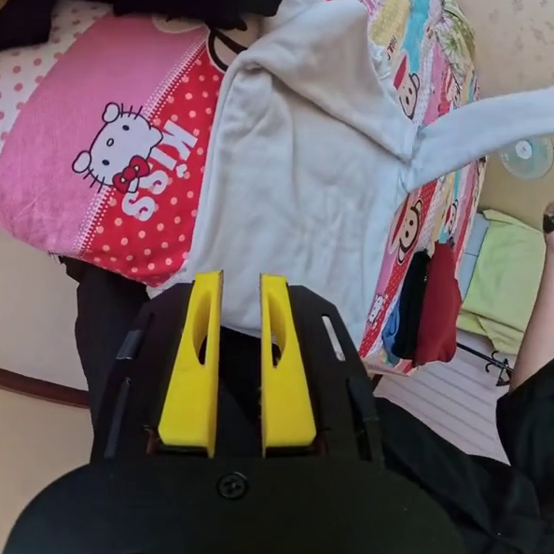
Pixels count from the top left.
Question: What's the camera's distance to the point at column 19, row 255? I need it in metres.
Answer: I'd say 0.543 metres.

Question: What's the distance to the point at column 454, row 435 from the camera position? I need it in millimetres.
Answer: 1930 millimetres, roughly.

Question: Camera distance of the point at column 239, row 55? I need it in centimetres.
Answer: Approximately 22.1 centimetres.

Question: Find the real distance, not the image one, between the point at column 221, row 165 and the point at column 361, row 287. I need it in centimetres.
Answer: About 39.6 centimetres apart.

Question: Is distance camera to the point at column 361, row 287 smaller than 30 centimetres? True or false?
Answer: false

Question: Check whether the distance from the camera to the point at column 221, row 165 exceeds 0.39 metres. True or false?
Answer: false

